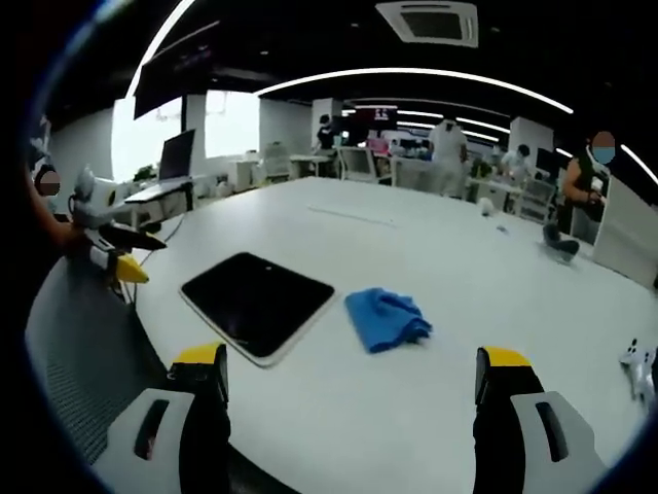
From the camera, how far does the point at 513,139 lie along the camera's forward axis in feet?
10.052

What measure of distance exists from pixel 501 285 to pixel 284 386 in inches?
15.92

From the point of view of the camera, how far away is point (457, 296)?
0.315 metres

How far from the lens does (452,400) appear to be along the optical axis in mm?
160

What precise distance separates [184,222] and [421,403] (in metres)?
0.795

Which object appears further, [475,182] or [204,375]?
[475,182]

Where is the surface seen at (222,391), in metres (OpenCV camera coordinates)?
(-0.055, 0.063, 0.073)

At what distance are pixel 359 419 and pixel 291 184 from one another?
116.6cm

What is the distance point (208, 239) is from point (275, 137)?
5939 mm

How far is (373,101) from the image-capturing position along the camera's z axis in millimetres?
5152

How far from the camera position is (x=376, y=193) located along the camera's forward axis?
0.982 metres

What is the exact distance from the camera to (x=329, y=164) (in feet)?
13.464

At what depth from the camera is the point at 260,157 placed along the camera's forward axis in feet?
12.643

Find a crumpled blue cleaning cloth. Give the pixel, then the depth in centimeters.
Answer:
(386, 318), 25.3 centimeters

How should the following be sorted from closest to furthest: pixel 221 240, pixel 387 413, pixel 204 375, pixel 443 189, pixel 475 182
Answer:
pixel 204 375 < pixel 387 413 < pixel 221 240 < pixel 443 189 < pixel 475 182

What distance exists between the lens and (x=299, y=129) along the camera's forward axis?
5877mm

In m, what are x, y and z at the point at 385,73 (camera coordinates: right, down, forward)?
(0.919, -3.913, 3.503)

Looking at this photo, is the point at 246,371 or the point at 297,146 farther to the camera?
the point at 297,146
